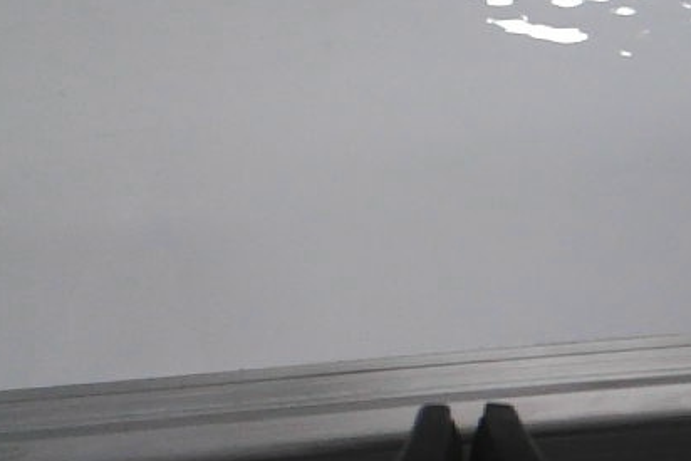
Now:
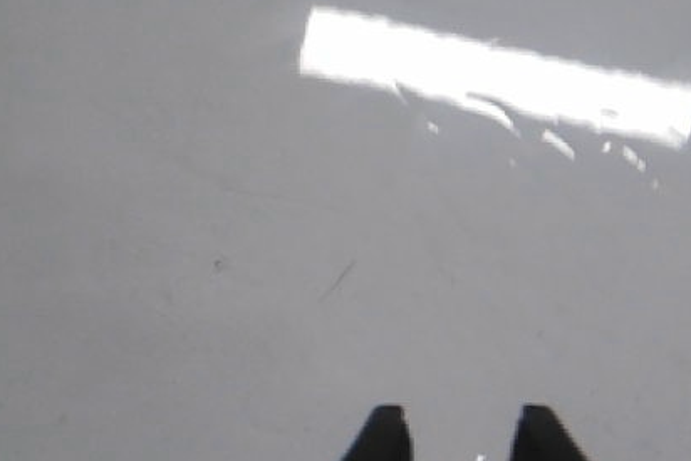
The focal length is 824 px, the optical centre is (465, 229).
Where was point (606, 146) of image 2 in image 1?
out of view
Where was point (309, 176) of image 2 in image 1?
out of view
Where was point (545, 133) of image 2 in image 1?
out of view
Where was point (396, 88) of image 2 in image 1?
out of view
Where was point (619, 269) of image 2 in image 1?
out of view
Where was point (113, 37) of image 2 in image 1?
out of view
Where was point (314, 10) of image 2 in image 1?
out of view
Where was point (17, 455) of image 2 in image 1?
[287, 98]
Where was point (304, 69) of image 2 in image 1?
out of view
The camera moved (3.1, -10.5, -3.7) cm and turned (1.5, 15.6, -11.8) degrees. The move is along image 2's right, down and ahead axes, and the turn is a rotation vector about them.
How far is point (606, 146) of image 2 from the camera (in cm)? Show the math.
Same point in image 1: out of view, so can't triangulate
Depth by eye ≈ 29.4 cm
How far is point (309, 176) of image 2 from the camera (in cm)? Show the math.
Same point in image 1: out of view, so can't triangulate
Depth by eye ≈ 26.2 cm
